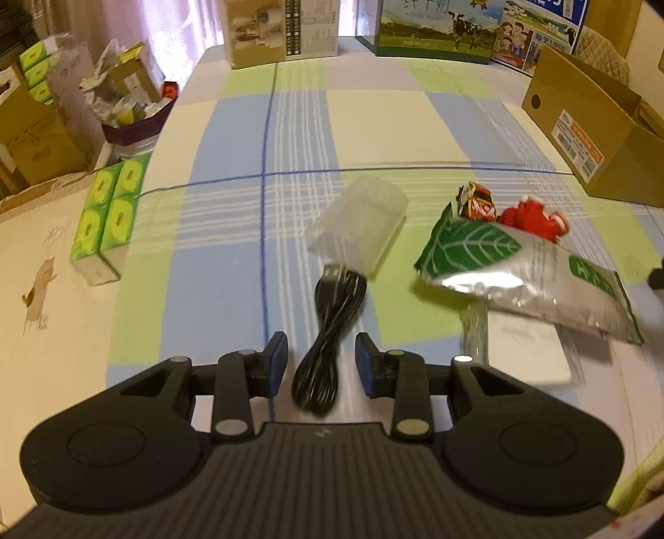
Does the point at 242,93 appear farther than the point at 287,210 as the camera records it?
Yes

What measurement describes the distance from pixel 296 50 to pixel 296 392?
0.493m

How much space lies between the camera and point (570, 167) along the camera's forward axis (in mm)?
312

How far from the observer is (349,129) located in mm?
320

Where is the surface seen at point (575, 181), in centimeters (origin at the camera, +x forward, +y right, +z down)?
(29.8, 33.3, -10.9)

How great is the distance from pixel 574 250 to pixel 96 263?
0.704m

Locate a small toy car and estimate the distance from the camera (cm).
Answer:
[475,201], 22.8 cm

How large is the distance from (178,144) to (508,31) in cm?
69.1

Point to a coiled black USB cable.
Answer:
(332, 314)

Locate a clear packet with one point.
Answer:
(527, 348)

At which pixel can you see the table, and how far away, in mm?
(233, 248), 231 mm

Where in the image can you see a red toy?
[533,218]

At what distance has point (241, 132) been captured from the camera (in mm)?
316

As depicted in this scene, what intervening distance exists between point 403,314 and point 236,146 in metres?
0.236

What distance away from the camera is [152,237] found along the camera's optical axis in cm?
23.6

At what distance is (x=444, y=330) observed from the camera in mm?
196

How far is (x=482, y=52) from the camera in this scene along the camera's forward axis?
0.466 m

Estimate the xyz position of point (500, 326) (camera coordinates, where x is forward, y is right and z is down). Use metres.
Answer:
(0.168, 0.110, 0.039)

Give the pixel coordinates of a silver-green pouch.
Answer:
[518,270]

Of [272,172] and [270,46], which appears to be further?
[270,46]

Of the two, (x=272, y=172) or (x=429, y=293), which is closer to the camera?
(x=429, y=293)

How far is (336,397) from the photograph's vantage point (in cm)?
16.9

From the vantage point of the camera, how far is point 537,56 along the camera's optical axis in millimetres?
447
